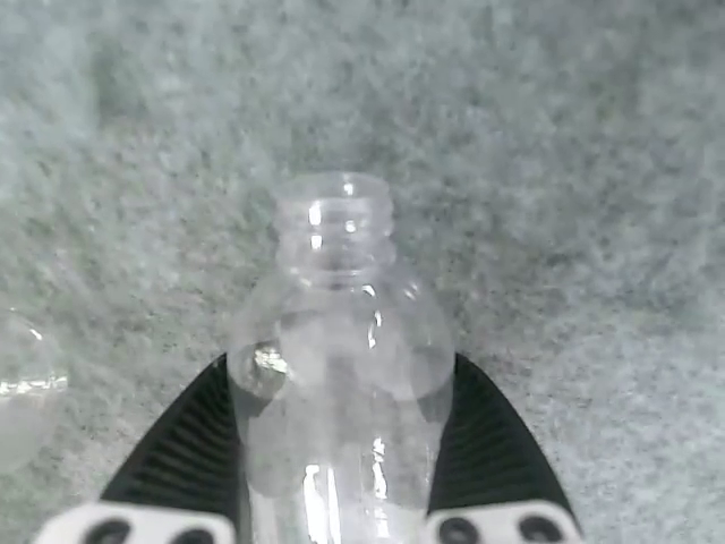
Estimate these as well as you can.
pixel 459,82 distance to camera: 3.6 inches
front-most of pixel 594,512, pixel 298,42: pixel 298,42
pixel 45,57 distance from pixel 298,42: 2.0 inches
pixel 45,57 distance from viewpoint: 3.9 inches
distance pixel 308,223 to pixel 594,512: 4.5 inches
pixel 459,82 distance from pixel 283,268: 2.0 inches
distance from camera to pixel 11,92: 4.0 inches
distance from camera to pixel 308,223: 4.1 inches
